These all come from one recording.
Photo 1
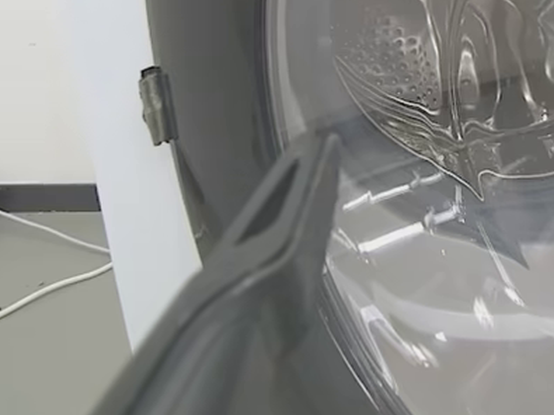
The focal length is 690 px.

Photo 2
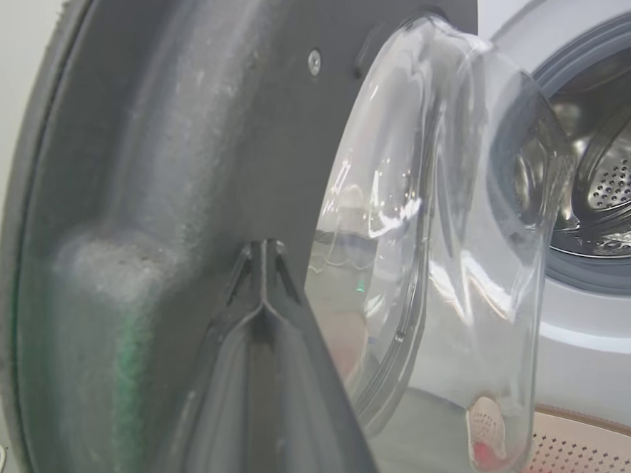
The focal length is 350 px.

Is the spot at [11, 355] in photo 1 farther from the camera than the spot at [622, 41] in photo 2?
yes

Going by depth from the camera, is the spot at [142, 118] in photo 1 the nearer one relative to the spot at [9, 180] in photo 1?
yes

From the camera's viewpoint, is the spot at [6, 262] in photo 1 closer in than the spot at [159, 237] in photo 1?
no

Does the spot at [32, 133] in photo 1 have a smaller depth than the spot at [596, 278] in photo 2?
no

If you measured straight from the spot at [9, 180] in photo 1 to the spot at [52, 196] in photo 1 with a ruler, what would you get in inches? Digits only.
2.8

